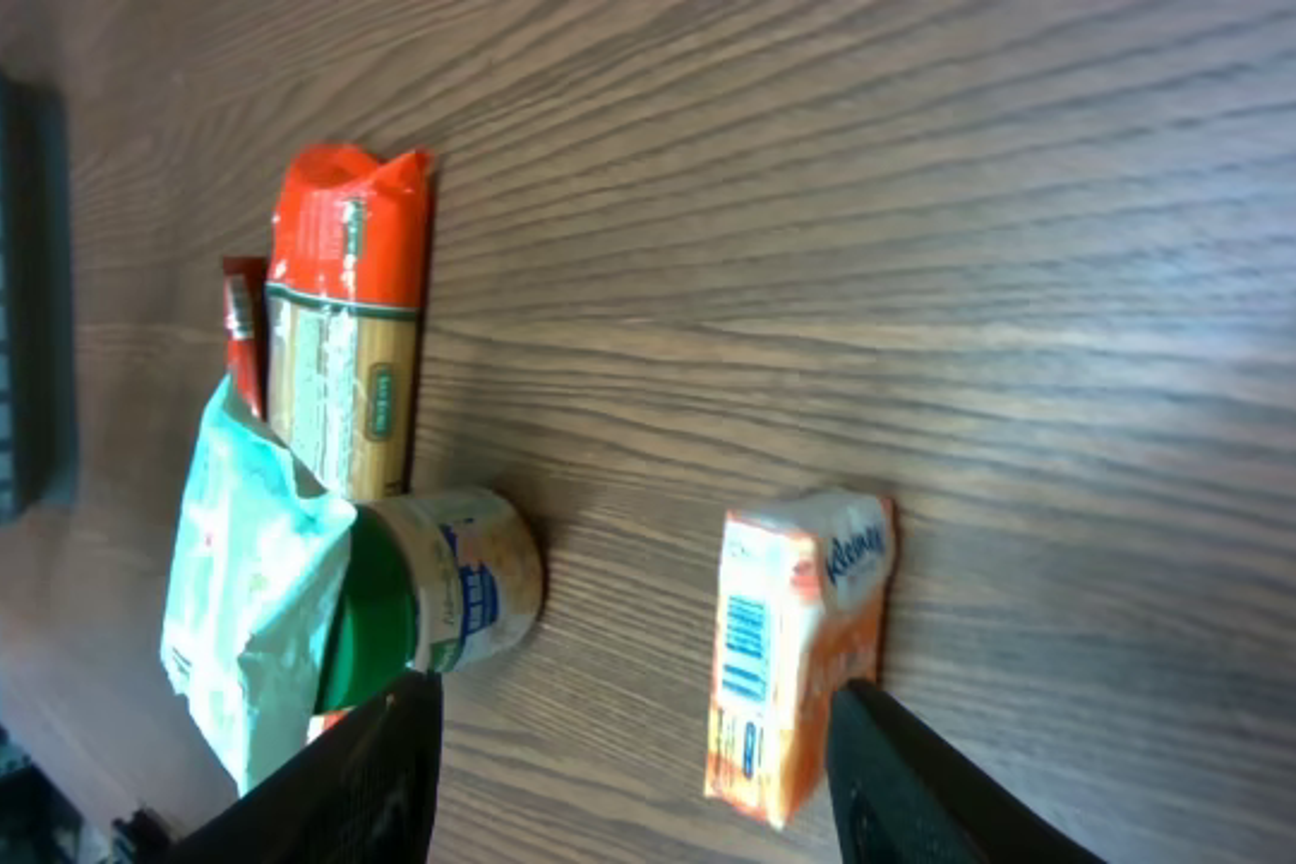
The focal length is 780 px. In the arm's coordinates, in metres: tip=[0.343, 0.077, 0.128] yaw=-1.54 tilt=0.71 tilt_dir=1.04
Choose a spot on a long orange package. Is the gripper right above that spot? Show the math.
Long orange package: at (807, 553)
Going straight down, the gripper lands at: (949, 531)
Gap right in the picture: about -0.016 m
Gap up in the picture: about 0.001 m
Picture right, in the arm's axes = (cos(yaw), sin(yaw)) = (cos(-1.54), sin(-1.54)) = (0.031, -1.000)
Picture up, in the arm's axes = (-sin(yaw), cos(yaw)) = (1.000, 0.031)
Move = gap right * picture right + gap up * picture up = -0.016 * (0.031, -1.000) + 0.001 * (1.000, 0.031) = (0.001, 0.016) m
New position = tip + move = (0.343, 0.077) + (0.001, 0.016) = (0.344, 0.093) m
Distance to move = sqrt(0.001^2 + 0.016^2) = 0.016 m
Lined up (within 0.02 m)? 0.016 < 0.02, so yes
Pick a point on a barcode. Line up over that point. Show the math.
Barcode: at (745, 670)
Going straight down, the gripper lands at: (949, 531)
Gap right in the picture: about -0.031 m
Gap up in the picture: about -0.029 m
Picture right, in the arm's axes = (cos(yaw), sin(yaw)) = (cos(-1.54), sin(-1.54)) = (0.031, -1.000)
Picture up, in the arm's axes = (-sin(yaw), cos(yaw)) = (1.000, 0.031)
Move = gap right * picture right + gap up * picture up = -0.031 * (0.031, -1.000) + (-0.029) * (1.000, 0.031) = (-0.030, 0.030) m
New position = tip + move = (0.343, 0.077) + (-0.030, 0.030) = (0.313, 0.107) m
Distance to move = sqrt((-0.030)^2 + 0.030^2) = 0.042 m
Lined up already (within 0.02 m)? 0.042 >= 0.02, so no
